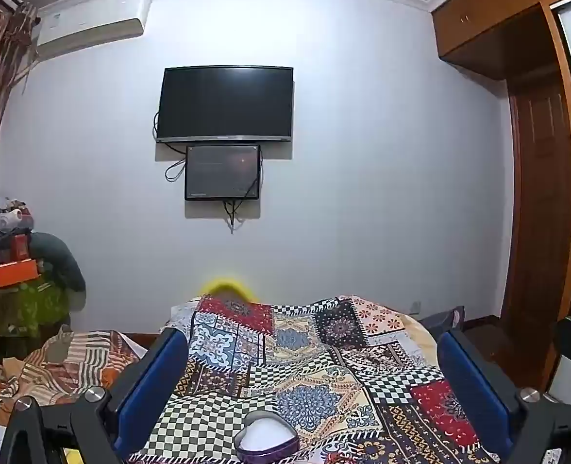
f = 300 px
Prompt: Determine the distance from the surface at [140, 288] to the surface at [494, 176]. Answer in a sentence.
Response: The real-world distance between the surface at [140, 288] and the surface at [494, 176] is approximately 2.54 m.

Prompt: Determine the distance from the surface at [340, 41] to the surface at [345, 141]. Answer in a sentence.
Response: The real-world distance between the surface at [340, 41] and the surface at [345, 141] is approximately 0.69 m.

Prompt: Determine the distance from the surface at [515, 227] to the surface at [182, 138]. Answer in a sentence.
Response: The real-world distance between the surface at [515, 227] and the surface at [182, 138] is approximately 2.33 m.

Prompt: Note to self: check how much farther the surface at [515, 227] is from the camera than the surface at [205, 96]. Answer in a sentence.
Response: The depth of the surface at [515, 227] exceeds that of the surface at [205, 96] by 0.32 m.

Prompt: Depth order question: does the surface at [494, 176] come after the surface at [182, 138] going away from the camera? True or false?
Response: True

Prompt: Estimate depth: the surface at [345, 141]. Answer in a sentence.
Response: The estimated depth of the surface at [345, 141] from the camera is 1.65 m.

